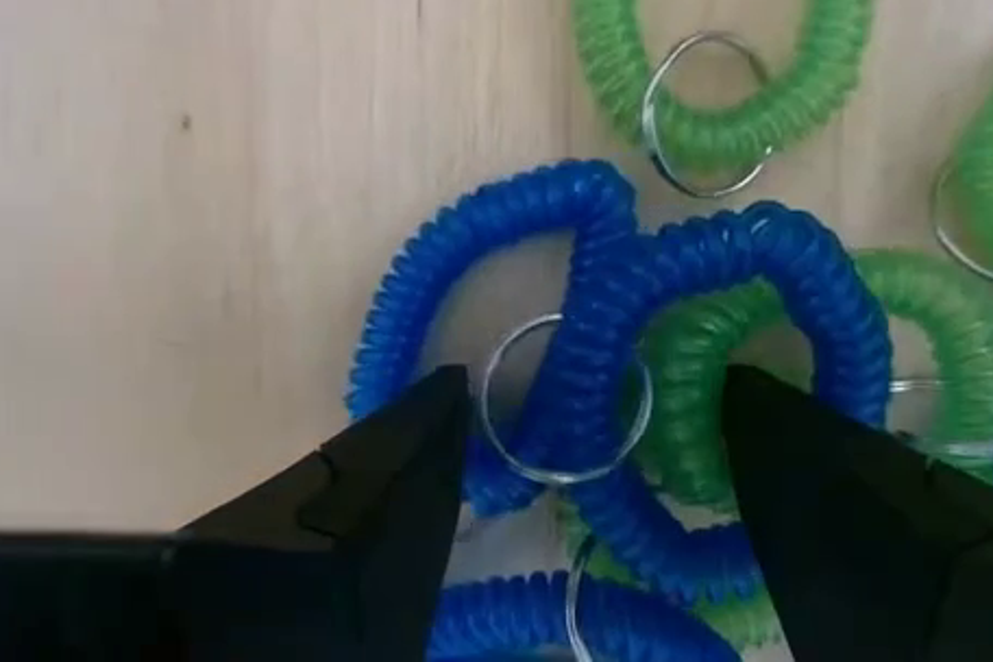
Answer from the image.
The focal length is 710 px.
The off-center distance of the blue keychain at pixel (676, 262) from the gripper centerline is 12 mm to the right.
